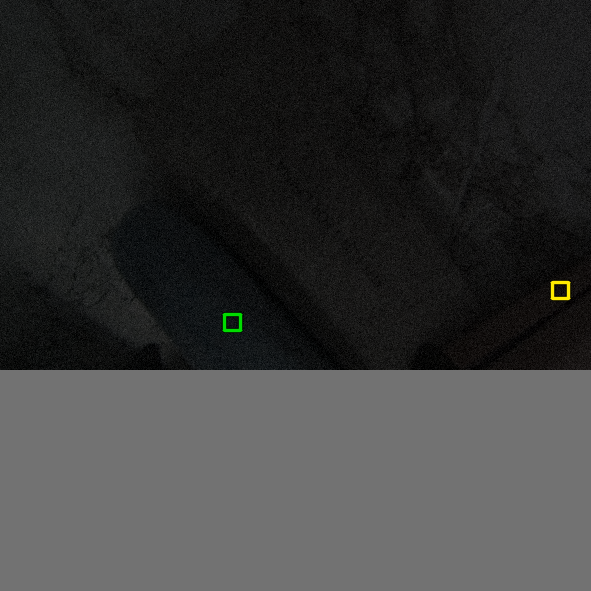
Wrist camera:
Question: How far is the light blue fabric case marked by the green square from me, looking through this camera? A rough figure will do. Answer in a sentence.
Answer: The camera is 105 mm from the light blue fabric case marked by the green square.

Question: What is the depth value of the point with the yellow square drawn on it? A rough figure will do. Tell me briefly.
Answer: Roughly 187 mm.

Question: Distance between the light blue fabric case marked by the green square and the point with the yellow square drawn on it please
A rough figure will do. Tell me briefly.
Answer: Around 180 mm.

